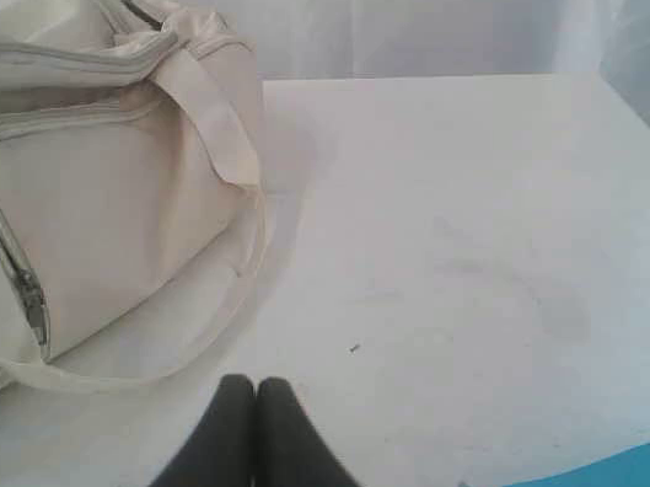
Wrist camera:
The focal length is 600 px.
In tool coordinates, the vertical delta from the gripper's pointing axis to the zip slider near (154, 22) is 7.7 cm up.
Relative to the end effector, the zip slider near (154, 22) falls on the left.
